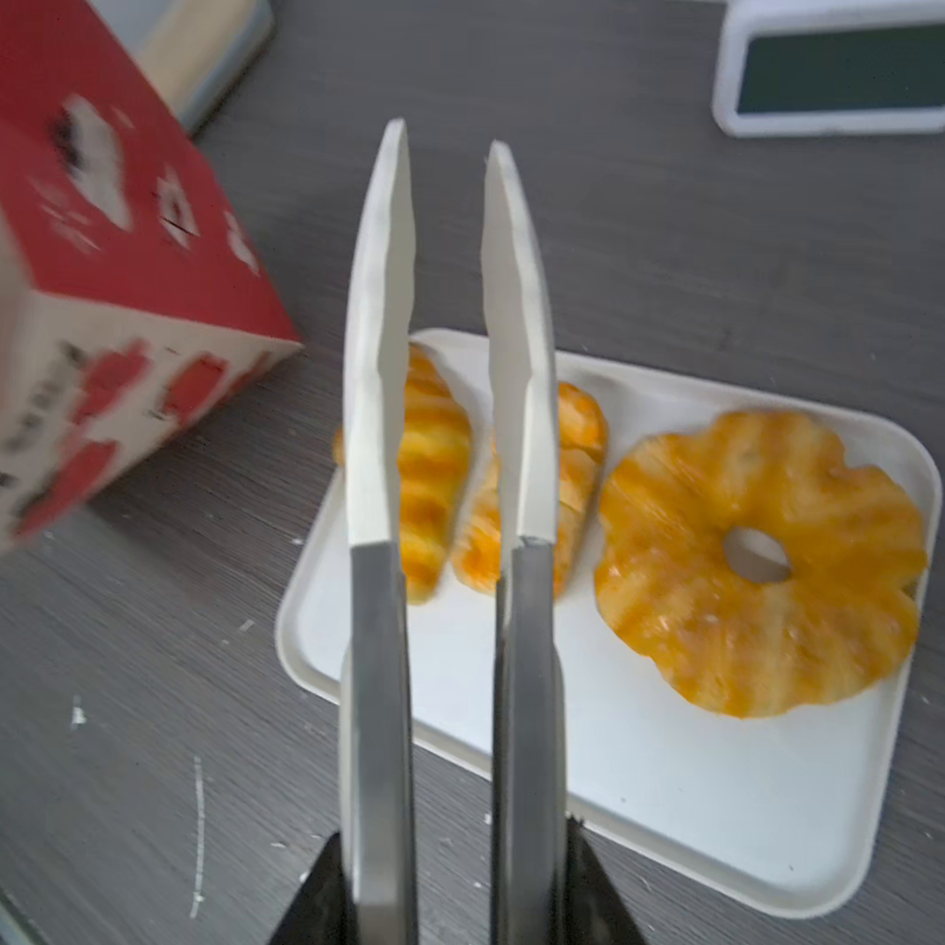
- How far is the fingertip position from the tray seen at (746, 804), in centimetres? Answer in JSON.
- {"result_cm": 23.1}
